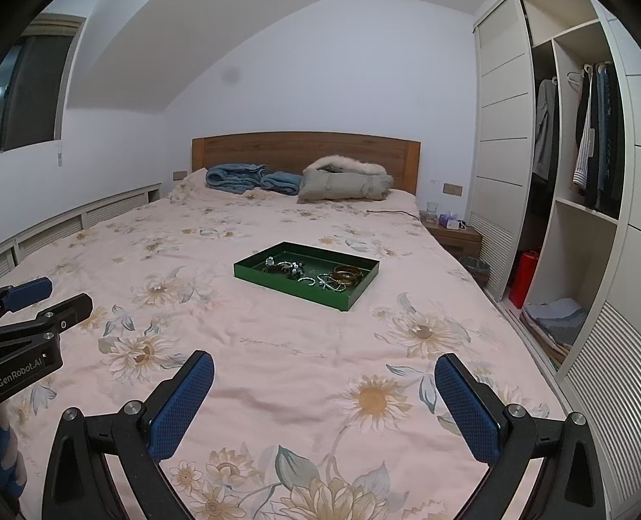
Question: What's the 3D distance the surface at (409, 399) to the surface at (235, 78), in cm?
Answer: 241 cm

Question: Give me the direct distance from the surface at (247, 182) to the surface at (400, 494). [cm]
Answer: 176 cm

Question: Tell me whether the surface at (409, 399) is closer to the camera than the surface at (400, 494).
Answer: no

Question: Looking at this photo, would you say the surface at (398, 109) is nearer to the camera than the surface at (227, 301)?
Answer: no

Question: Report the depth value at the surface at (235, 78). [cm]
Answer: 174 cm

